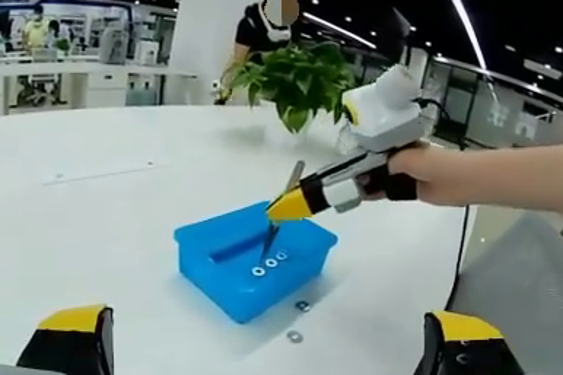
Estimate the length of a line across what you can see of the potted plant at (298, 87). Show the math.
True size ≈ 31.8 cm
Edges: (250, 103), (350, 71)
Apparent size = sqrt((350 - 250)^2 + (103 - 71)^2) = 105 px
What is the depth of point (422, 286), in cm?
37.8
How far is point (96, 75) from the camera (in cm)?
232.4
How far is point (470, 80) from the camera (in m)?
5.00
